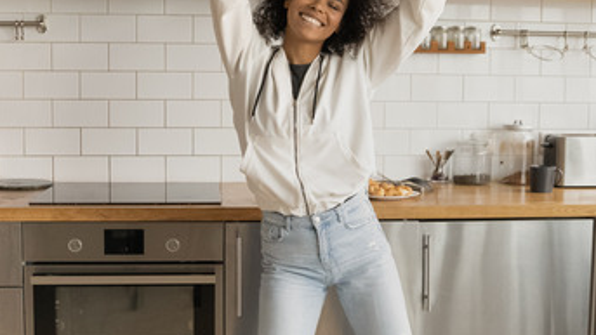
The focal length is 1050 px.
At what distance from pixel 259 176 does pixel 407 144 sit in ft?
4.04

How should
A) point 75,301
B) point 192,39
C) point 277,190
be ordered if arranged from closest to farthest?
point 277,190 < point 75,301 < point 192,39

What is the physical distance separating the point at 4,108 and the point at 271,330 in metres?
1.51

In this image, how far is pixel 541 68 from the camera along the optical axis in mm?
3773

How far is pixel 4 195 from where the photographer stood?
10.9 ft

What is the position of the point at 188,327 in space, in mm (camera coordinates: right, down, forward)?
(-322, 472, 3091)

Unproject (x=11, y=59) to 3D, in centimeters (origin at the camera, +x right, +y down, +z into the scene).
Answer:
(-97, -36, 363)

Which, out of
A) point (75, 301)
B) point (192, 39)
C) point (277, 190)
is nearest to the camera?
point (277, 190)

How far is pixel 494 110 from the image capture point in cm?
376

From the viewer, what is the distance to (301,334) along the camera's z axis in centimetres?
265

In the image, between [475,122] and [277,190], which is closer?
[277,190]

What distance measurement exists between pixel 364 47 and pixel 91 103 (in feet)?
4.21

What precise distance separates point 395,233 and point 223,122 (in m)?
0.88

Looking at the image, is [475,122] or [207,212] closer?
[207,212]

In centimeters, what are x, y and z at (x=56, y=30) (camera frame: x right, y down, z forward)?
(-82, -46, 362)

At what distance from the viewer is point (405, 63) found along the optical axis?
3.71 m

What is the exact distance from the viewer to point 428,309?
10.2 ft

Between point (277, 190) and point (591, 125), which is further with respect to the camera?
point (591, 125)

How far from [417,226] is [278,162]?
65 cm

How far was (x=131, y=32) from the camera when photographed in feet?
12.0

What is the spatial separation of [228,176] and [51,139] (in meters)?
0.62

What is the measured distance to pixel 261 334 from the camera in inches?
105

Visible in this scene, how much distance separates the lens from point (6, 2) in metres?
3.62
